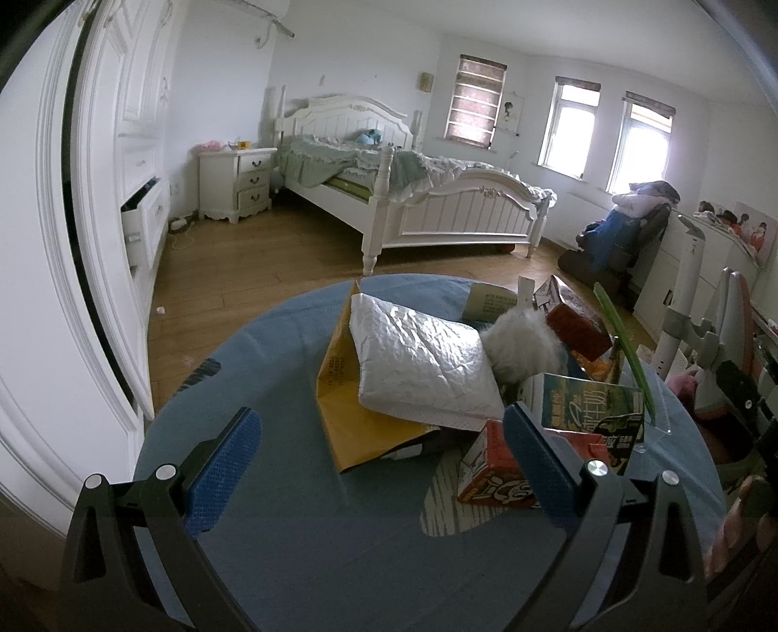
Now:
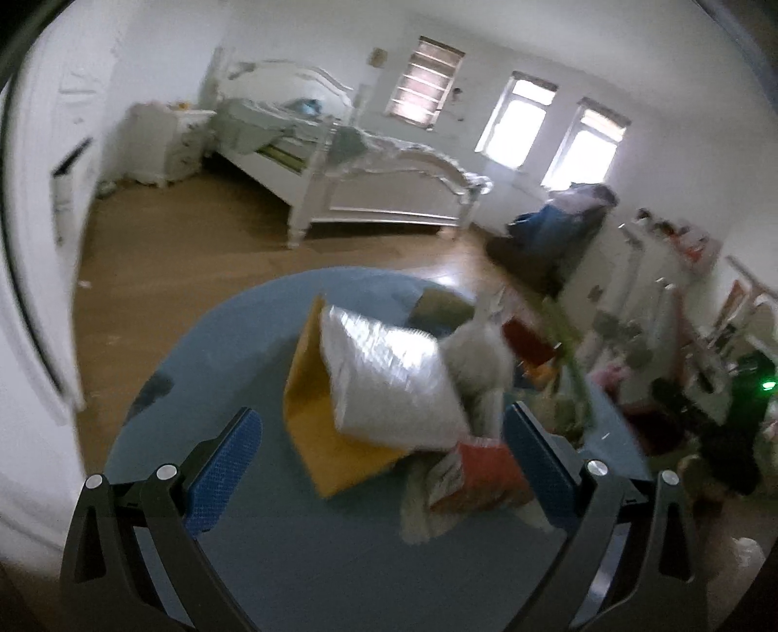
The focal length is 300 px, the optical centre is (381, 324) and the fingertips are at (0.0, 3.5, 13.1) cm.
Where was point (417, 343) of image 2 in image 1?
[452, 329]
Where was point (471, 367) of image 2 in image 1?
[510, 353]
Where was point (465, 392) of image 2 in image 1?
[507, 379]
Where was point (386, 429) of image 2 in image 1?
[408, 404]
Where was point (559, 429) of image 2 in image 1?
[610, 419]
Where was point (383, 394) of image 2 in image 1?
[405, 368]
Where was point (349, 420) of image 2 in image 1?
[368, 391]
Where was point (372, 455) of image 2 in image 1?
[394, 432]
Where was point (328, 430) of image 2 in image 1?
[355, 406]
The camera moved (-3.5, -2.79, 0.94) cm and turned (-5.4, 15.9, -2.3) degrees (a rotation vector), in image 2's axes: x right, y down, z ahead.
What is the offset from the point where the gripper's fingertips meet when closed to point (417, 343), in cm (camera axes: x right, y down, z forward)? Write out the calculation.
Match in image 1: (452, 329)
Lens distortion: small
Without the rotation = (452, 329) rotated by (5.4, -15.9, 2.3) degrees = (368, 302)
Disparity in x = 368 − 417 = -49 px
Pixels from centre = 368 − 381 = -13 px
Depth = (focal length × move right − pixels from centre × move ahead) / disparity = (300 × (-3.5) − (-13) × 0.94) / (-49) = (-1050 − (-12.22)) / (-49) = -1037.78 / (-49) = 21.2 cm
Right of the camera = (x − centre x) × depth / focal length = (417 − 381) × 21.2 / 300 = 2.5 cm
Down from the camera = (y − centre y) × depth / focal length = (343 − 324) × 21.2 / 300 = 1.3 cm
Offset = (right, down, depth) − fingertips = (2.5, 1.3, 21.2) − (0.0, 3.5, 13.1) = (2.5, -2.2, 8.1) cm
Would the fingertips close on that exact spot? no
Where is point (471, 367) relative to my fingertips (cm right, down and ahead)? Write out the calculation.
Match in image 1: (510, 353)
Lens distortion: small
Without the rotation = (510, 353) rotated by (5.4, -15.9, 2.3) degrees = (419, 327)
Disparity in x = 419 − 471 = -52 px
Pixels from centre = 419 − 381 = 38 px
Depth = (focal length × move right − pixels from centre × move ahead) / disparity = (300 × (-3.5) − 38 × 0.94) / (-52) = (-1050 − 35.72) / (-52) = -1085.72 / (-52) = 20.9 cm
Right of the camera ≈ 6.5 cm
Down from the camera ≈ 3.2 cm
Offset = (right, down, depth) − fingertips = (6.5, 3.2, 20.9) − (0.0, 3.5, 13.1) = (6.5, -0.3, 7.8) cm
Would the fingertips close on that exact spot? no
